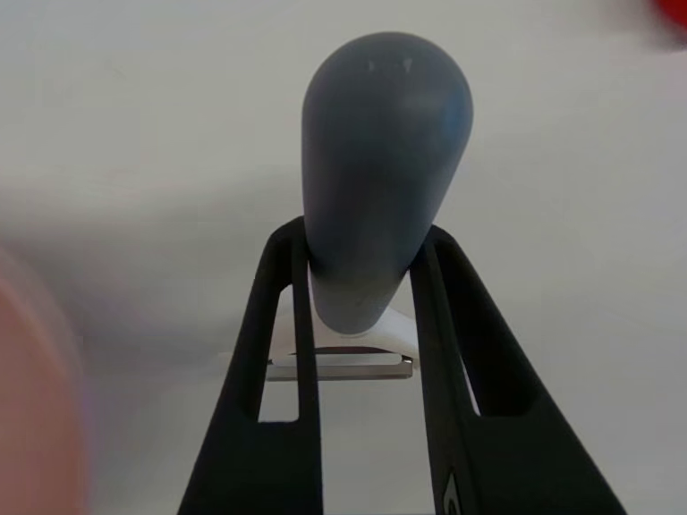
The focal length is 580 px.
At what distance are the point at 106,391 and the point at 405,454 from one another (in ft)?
0.395

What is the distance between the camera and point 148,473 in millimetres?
222

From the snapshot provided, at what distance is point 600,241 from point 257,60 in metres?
0.150

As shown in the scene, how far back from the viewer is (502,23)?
0.218 m

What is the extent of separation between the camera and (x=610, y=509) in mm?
66

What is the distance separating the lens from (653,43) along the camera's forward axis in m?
0.226

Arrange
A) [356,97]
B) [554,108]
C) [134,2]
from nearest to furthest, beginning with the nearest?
1. [356,97]
2. [134,2]
3. [554,108]

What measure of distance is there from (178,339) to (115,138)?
0.077 m

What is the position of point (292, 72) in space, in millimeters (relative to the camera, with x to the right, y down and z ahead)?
(-19, -67, 208)

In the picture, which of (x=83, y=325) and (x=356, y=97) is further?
(x=83, y=325)

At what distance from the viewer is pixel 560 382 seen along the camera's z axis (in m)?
0.238

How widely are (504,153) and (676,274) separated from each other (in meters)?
0.089

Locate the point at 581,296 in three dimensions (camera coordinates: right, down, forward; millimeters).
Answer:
(95, 16, 235)

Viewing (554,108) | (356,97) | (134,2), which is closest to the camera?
(356,97)

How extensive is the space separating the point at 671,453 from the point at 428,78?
0.242 m

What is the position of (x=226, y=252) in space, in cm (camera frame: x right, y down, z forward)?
(-4.4, -0.2, 21.3)

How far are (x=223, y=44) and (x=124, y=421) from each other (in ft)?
0.478

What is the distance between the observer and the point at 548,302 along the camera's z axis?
233 millimetres

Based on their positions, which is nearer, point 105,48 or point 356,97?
point 356,97

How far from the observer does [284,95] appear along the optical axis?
20.9 centimetres

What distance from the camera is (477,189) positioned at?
0.735 ft

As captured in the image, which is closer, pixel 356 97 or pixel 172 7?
pixel 356 97

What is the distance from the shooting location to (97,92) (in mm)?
200
